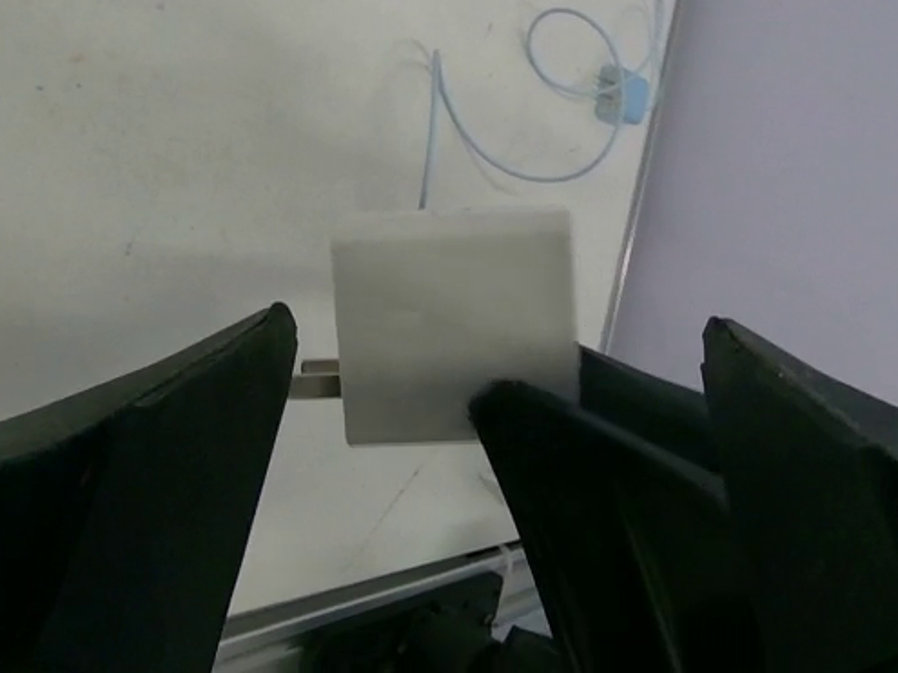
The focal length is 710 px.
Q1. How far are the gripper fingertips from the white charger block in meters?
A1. 0.016 metres

